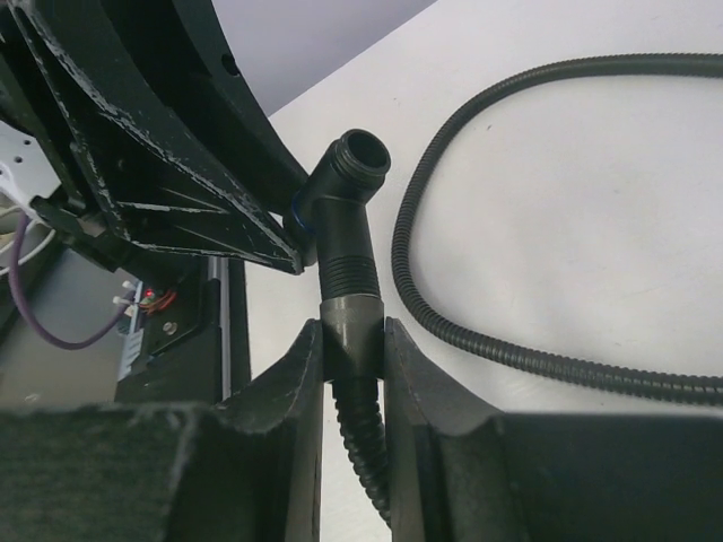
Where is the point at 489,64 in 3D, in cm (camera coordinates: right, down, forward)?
(12.8, -21.4, 44.0)

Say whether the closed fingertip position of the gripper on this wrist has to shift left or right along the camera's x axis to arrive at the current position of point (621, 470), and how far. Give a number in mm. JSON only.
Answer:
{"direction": "right", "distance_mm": 20}

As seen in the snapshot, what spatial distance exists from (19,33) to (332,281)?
0.13 m

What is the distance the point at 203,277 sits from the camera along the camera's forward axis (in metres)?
0.45

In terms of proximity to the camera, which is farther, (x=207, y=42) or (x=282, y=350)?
(x=282, y=350)

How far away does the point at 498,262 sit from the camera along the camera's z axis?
30.4 centimetres

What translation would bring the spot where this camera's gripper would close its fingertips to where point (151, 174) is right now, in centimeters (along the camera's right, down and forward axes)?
(-8.3, -5.9, 2.7)

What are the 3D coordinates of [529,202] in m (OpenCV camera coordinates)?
(0.121, -0.054, 0.320)

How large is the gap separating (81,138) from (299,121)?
1.515 ft

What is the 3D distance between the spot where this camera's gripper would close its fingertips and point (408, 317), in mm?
171

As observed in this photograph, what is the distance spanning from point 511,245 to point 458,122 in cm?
15.4

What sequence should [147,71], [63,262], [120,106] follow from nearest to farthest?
[120,106], [147,71], [63,262]

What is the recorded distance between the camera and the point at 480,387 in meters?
0.26

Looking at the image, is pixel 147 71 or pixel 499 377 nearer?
pixel 147 71

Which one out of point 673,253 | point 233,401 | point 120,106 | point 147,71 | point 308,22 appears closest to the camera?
point 233,401

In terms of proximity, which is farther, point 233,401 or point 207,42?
point 207,42

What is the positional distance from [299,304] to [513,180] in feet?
0.66

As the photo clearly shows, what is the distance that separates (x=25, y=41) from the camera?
0.465ft

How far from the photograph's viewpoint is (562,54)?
39.2 cm

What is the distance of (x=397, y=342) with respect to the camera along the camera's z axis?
0.12 metres

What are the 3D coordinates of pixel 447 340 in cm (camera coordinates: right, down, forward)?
(5.4, 4.0, 27.8)

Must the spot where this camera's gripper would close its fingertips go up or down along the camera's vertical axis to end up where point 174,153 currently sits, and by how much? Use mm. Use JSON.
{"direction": "up", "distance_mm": 63}

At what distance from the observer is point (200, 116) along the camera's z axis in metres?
0.19

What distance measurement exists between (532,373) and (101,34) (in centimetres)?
24.4

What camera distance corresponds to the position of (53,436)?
33 millimetres

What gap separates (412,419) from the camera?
0.241 feet

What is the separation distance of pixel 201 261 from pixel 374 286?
366mm
